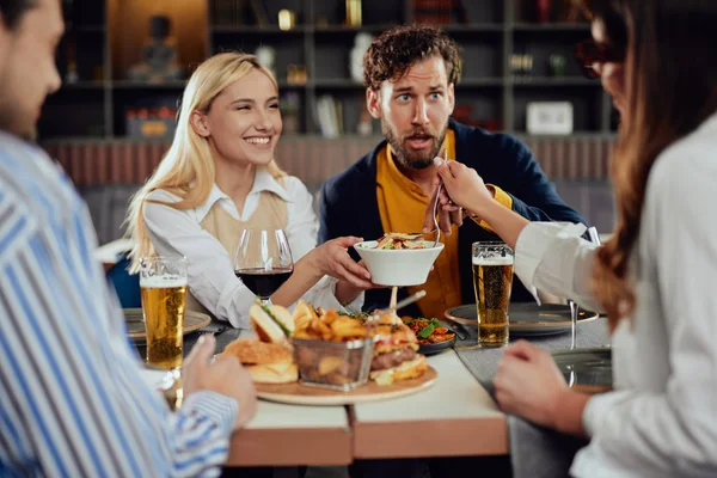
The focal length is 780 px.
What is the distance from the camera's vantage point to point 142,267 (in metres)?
1.42

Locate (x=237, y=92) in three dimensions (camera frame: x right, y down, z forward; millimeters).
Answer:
(-353, -427, 2279)

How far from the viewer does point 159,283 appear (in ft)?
4.64

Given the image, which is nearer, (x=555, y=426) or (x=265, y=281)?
(x=555, y=426)

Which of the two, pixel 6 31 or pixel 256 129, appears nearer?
pixel 6 31

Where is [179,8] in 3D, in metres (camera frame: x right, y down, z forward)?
(-1.40, -1.81, 6.15)

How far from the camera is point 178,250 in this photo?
6.71 ft

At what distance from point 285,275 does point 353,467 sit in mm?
741

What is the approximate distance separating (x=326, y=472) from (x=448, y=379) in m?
1.53

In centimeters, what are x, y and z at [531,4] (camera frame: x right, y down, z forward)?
(133, -181, 602)

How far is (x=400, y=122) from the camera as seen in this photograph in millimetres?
2445

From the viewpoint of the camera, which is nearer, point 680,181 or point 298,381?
point 680,181

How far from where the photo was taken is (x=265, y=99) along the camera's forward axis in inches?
90.7

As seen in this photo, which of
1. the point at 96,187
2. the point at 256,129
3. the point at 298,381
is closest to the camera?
the point at 298,381

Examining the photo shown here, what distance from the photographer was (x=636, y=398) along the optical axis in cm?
93

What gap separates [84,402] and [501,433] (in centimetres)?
56

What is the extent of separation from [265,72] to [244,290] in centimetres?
78

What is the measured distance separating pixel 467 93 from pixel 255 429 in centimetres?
542

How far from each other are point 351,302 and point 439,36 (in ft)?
3.28

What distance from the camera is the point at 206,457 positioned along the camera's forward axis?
90 cm

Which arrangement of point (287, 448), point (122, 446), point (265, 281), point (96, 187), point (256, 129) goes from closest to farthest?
1. point (122, 446)
2. point (287, 448)
3. point (265, 281)
4. point (256, 129)
5. point (96, 187)

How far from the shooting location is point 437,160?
1.73 meters

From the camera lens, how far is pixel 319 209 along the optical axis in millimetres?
2609
